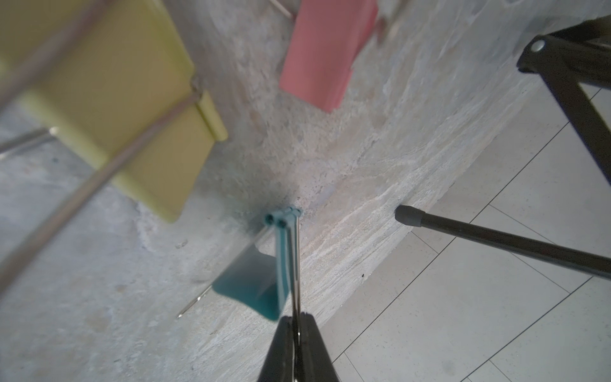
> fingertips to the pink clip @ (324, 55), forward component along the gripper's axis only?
about 0.011 meters
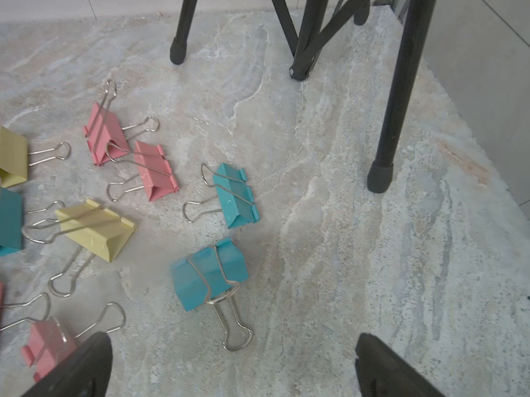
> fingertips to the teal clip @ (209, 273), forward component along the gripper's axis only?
about 0.072 meters
